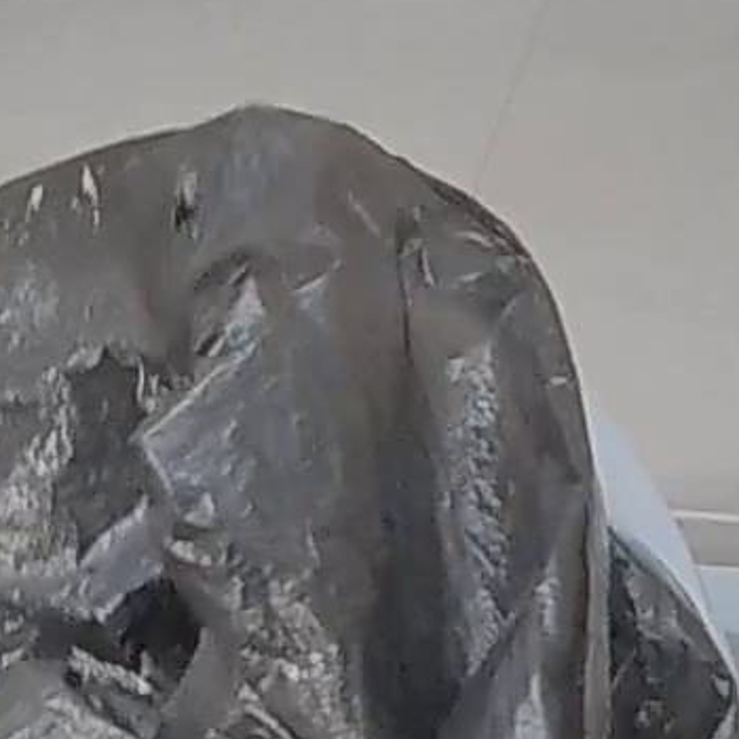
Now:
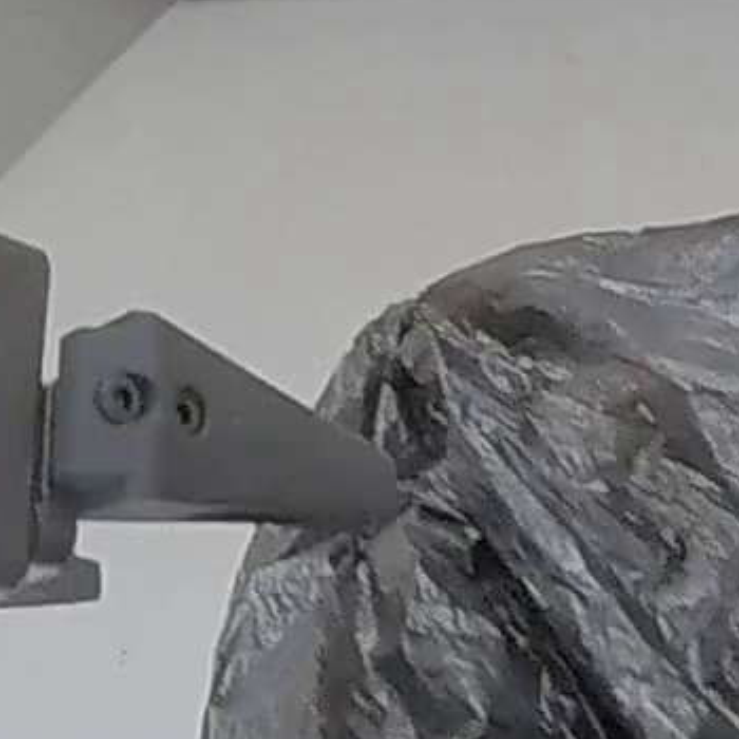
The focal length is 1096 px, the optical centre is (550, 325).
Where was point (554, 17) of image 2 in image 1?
out of view
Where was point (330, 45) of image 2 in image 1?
[19, 47]
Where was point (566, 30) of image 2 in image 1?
out of view
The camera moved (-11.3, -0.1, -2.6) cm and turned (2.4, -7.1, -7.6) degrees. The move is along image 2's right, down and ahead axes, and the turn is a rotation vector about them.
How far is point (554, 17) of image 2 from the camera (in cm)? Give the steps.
In image 1: out of view, so can't triangulate
Depth by eye ≈ 86.9 cm
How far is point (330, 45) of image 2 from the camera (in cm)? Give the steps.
In image 1: (19, 47)
Lens distortion: too large to triangulate
Depth by eye ≈ 94.8 cm
